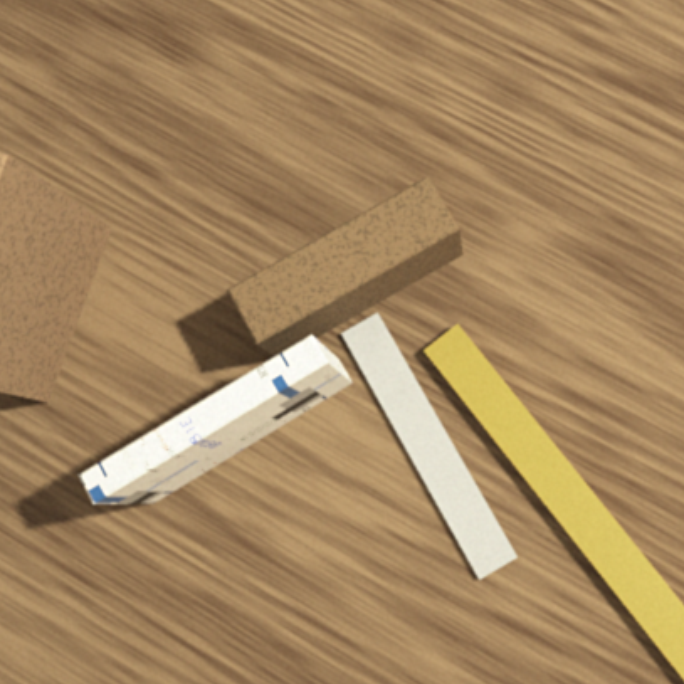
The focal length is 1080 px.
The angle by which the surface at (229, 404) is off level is 0°.
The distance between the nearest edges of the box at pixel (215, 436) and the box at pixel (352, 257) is 0.01 meters.
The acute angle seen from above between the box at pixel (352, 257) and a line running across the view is 29°.
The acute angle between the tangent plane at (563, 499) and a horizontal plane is 0°.
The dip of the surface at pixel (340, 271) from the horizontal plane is 0°.
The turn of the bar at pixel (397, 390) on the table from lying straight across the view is 61°.
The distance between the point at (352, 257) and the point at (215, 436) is 0.07 meters.
